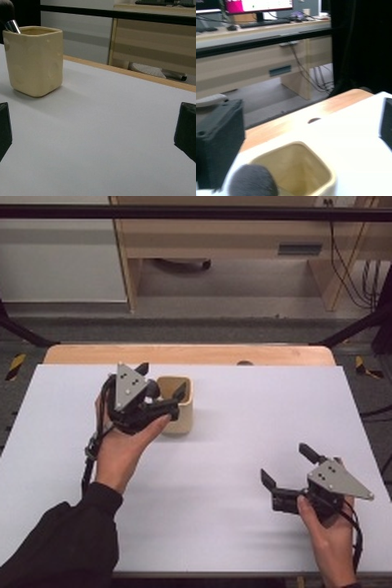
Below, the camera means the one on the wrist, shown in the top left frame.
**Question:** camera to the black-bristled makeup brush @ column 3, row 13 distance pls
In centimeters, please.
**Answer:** I'd estimate 28.1 cm.

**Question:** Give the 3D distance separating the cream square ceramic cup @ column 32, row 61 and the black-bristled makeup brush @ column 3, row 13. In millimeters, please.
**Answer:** Just about 90 mm.

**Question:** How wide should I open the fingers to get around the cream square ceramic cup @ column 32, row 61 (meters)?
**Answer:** About 0.096 m across.

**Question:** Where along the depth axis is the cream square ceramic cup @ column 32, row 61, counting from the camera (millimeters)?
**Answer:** That's 278 mm.

